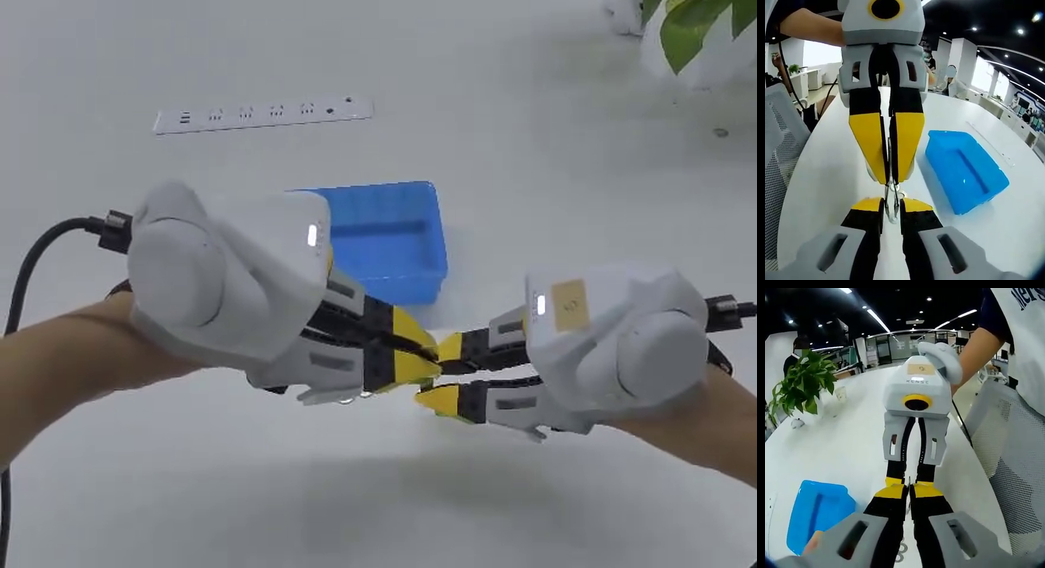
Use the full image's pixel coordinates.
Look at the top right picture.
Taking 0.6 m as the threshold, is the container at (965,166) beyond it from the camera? no
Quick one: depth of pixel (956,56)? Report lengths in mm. about 3340 mm
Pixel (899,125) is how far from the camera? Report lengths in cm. about 7.8 cm
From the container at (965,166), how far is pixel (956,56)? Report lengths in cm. about 464.5 cm
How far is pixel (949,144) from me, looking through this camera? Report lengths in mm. about 279 mm
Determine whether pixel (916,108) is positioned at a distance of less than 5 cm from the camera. no
